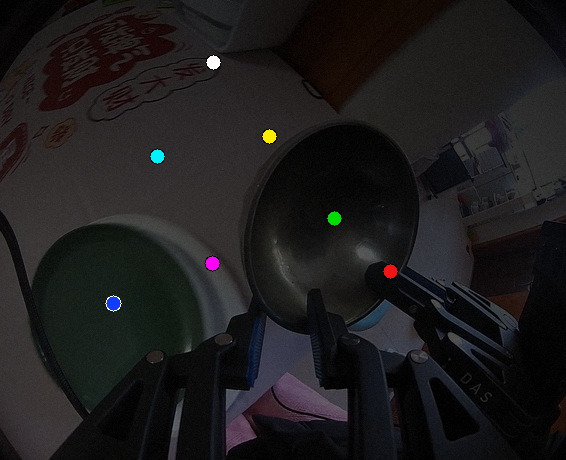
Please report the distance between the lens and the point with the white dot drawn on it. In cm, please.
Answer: Around 29.3 centimeters.
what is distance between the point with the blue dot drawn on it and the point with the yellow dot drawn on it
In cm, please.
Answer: Around 27.0 centimeters.
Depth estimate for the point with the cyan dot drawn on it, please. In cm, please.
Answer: Around 22.2 centimeters.
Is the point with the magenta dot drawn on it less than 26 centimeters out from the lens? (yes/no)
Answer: Yes.
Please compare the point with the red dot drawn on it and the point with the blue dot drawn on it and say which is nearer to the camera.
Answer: The point with the red dot drawn on it.
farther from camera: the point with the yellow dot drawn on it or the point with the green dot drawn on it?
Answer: The point with the yellow dot drawn on it.
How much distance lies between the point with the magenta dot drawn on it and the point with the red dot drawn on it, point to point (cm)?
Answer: Around 15.0 centimeters.
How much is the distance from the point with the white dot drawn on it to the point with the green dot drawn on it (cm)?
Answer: Around 35.1 centimeters.
